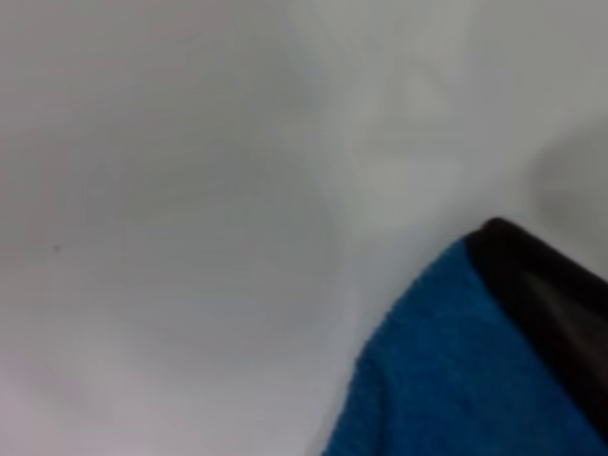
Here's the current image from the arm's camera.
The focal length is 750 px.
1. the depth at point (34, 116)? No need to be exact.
The camera is 19 centimetres from point (34, 116).
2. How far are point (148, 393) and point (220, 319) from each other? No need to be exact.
Somewhere around 3 centimetres.
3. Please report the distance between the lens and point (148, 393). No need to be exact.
I'd say 20 centimetres.
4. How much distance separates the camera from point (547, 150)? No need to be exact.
Roughly 19 centimetres.
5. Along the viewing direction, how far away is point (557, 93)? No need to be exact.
Maybe 19 centimetres.
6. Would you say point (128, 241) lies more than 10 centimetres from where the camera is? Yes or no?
yes
